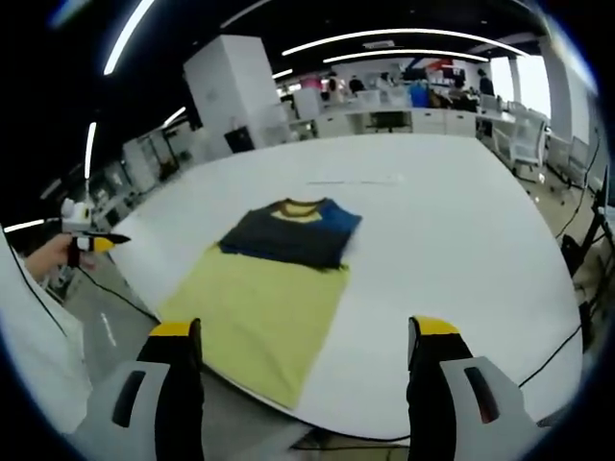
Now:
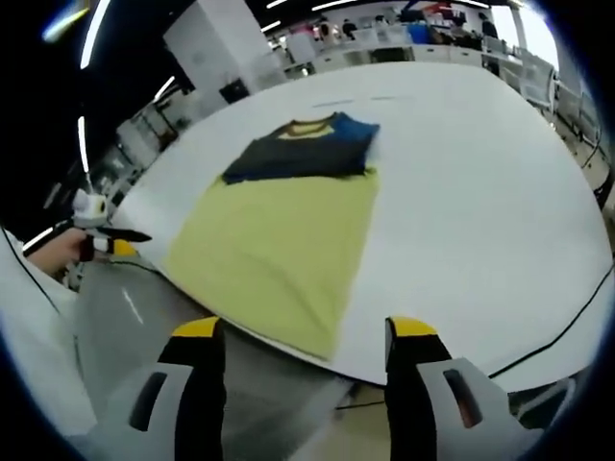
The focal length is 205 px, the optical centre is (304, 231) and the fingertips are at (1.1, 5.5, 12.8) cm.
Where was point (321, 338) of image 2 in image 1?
[287, 393]
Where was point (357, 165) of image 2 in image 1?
[334, 260]
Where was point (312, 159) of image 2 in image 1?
[298, 246]
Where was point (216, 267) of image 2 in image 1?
[209, 329]
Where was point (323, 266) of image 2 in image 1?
[295, 343]
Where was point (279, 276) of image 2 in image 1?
[260, 346]
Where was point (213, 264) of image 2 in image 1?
[207, 326]
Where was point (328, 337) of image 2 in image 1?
[293, 393]
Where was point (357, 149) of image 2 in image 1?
[337, 242]
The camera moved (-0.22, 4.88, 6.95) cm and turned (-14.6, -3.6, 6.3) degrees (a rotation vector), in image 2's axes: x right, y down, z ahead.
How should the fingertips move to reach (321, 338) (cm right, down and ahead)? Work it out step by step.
Match in image 1: (287, 393)
Lens distortion: too large to triangulate
Depth ≈ 16.8 cm
Right of the camera ≈ 1.6 cm
Down from the camera ≈ 9.8 cm
Offset = (right, down, depth) − fingertips = (1.6, 9.8, 16.8) − (1.1, 5.5, 12.8) = (0.5, 4.3, 4.0) cm
Is that point where the fingertips would close? no
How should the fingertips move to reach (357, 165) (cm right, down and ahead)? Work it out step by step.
Match in image 1: (334, 260)
Lens distortion: too large to triangulate
Depth ≈ 27.2 cm
Right of the camera ≈ 7.6 cm
Down from the camera ≈ -9.4 cm
Offset = (right, down, depth) − fingertips = (7.6, -9.4, 27.2) − (1.1, 5.5, 12.8) = (6.5, -14.9, 14.4) cm
Is that point where the fingertips would close? no
